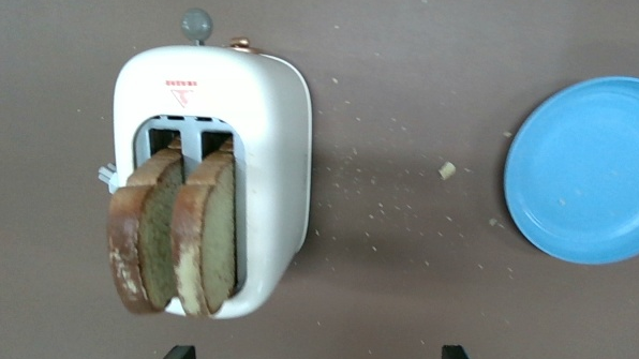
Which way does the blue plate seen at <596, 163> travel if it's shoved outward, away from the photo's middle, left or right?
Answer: right
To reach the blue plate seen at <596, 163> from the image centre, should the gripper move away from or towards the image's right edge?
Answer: towards
